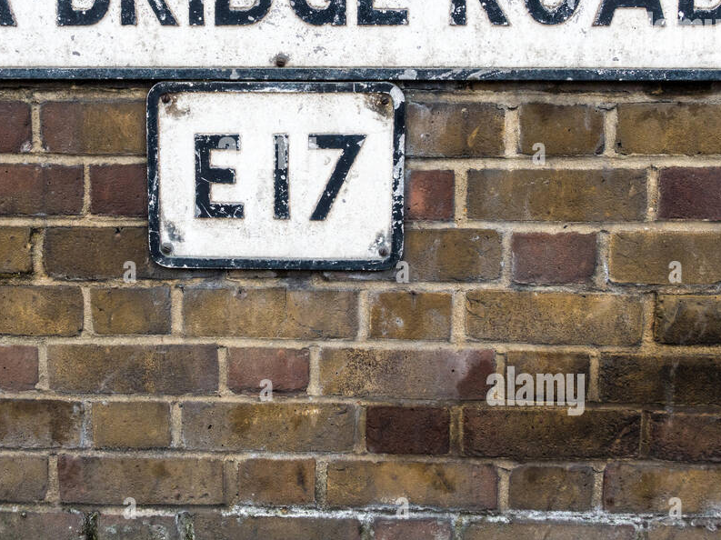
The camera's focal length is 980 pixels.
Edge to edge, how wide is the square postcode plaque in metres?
It measures about 0.31m.
